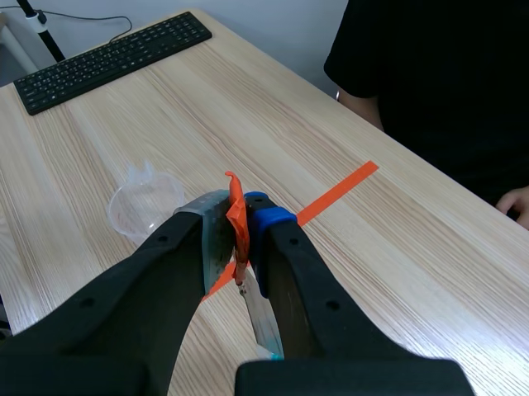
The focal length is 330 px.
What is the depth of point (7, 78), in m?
1.036
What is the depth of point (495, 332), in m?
0.369
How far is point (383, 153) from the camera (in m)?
0.526
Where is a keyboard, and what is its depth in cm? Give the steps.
Location: (108, 58)
Edge pixels: (21, 99), (201, 23)
Size in the image = sqrt((201 - 21)**2 + (99 - 23)**2) = 195 px
True size ~ 42.1 cm
Distance from the camera = focal length * true size / size in the image = 330 * 42.1 / 195 = 71.2 cm
